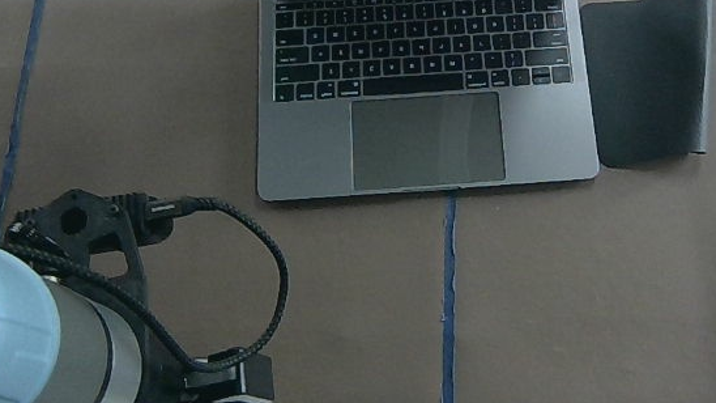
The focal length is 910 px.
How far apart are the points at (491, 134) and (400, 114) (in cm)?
8.6
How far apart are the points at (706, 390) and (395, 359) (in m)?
0.263
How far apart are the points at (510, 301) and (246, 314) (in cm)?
22.8
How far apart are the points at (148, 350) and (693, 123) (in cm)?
52.1
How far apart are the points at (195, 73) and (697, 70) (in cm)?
47.2
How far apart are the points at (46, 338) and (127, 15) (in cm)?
58.5
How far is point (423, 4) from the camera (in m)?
0.885
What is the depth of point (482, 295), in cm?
79.4
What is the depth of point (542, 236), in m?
0.815
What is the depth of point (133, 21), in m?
0.888
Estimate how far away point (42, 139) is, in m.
0.839
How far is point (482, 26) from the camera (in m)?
0.874
